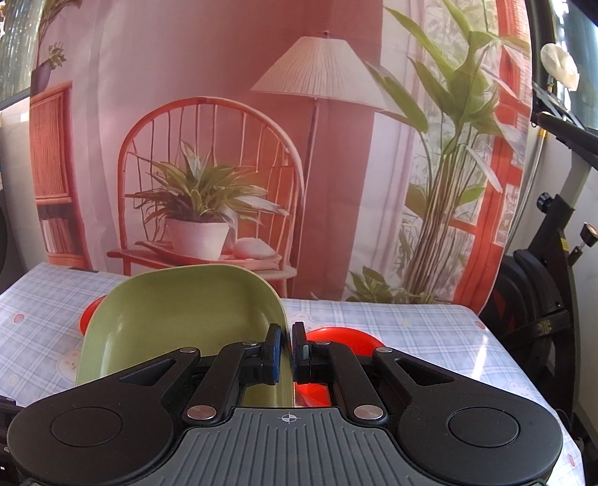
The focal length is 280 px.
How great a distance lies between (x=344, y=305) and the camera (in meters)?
0.454

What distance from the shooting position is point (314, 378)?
0.091 m

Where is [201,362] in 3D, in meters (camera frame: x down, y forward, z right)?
(0.040, 0.085, -0.032)

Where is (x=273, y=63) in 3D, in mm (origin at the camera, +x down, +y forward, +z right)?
(-321, 433, -40)

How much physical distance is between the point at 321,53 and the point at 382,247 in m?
0.406

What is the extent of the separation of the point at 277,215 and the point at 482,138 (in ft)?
1.539

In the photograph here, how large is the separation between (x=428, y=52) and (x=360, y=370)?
22.78 inches

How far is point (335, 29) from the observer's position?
40.2cm

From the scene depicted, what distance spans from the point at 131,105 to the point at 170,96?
3.62 inches

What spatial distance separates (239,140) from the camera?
494 millimetres

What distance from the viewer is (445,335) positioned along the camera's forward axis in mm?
390

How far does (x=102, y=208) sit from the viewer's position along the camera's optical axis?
1.786 feet

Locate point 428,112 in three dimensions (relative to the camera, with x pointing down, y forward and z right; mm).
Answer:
(-254, 466, 251)

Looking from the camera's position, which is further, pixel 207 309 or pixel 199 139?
pixel 199 139

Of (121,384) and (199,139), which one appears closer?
(121,384)

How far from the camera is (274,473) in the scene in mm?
37

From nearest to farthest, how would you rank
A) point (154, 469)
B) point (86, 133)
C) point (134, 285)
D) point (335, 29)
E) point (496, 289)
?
1. point (154, 469)
2. point (134, 285)
3. point (335, 29)
4. point (86, 133)
5. point (496, 289)

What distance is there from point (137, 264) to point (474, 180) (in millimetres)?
794

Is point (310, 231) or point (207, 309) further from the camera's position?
point (310, 231)

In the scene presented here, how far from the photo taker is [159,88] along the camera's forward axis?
0.442m

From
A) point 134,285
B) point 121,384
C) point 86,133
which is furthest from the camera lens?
point 86,133

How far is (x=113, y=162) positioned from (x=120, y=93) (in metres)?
0.153

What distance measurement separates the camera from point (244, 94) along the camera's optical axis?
0.457 metres
